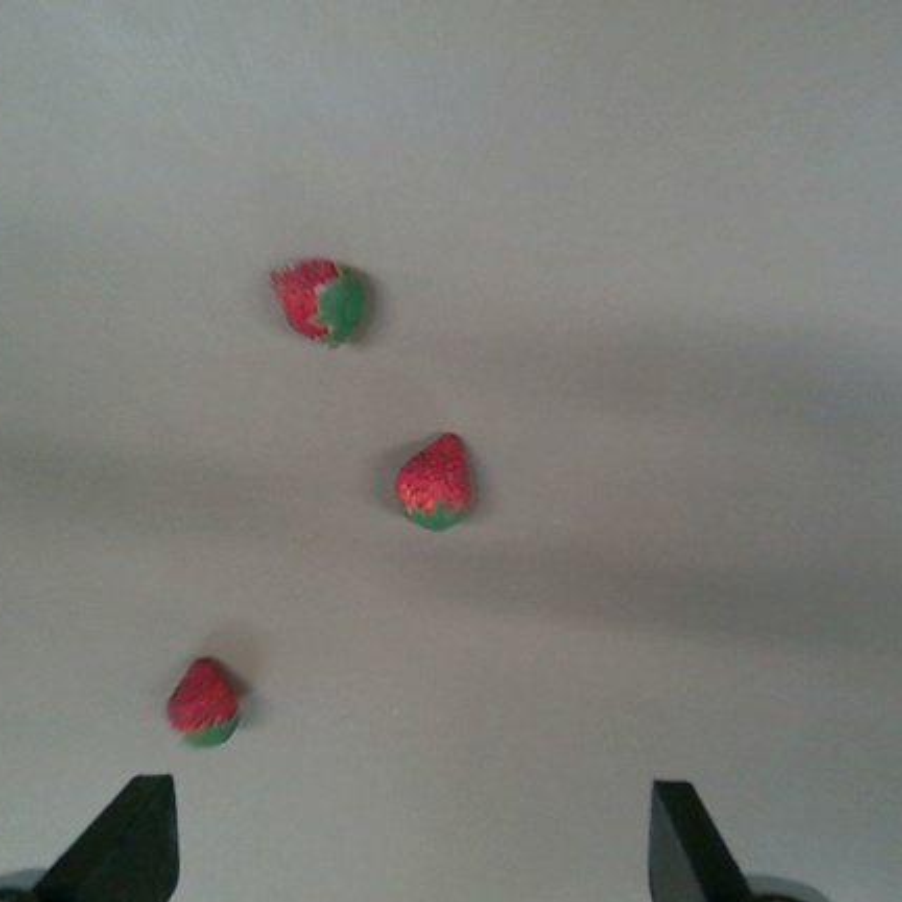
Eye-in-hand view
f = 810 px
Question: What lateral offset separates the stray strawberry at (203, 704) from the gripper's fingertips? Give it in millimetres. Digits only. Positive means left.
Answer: +112

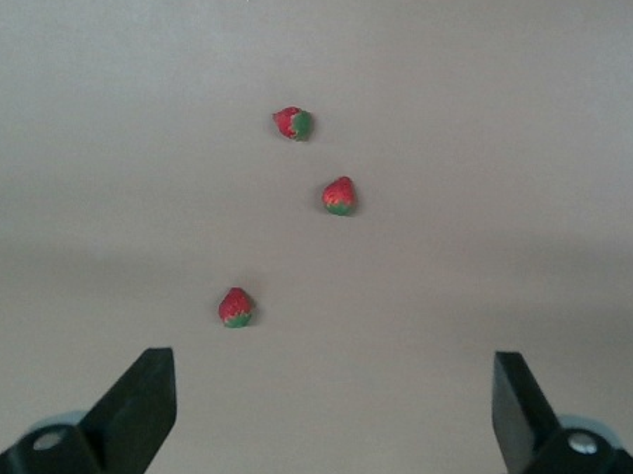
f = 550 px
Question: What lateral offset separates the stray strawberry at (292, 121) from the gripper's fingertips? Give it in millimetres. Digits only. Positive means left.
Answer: +65

